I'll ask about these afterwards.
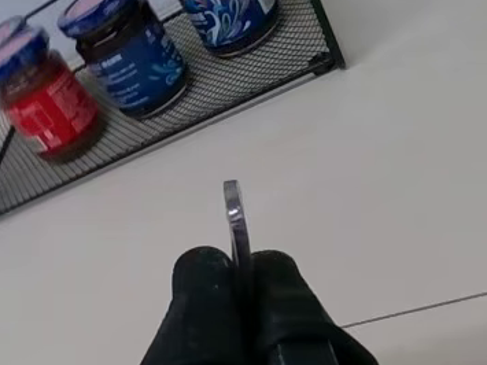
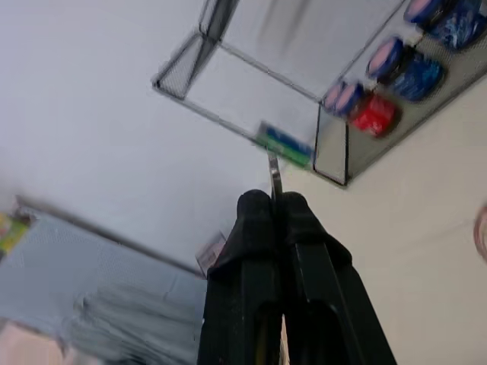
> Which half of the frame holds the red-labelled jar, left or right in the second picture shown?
Right.
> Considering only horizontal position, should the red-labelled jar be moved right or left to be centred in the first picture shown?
Right.
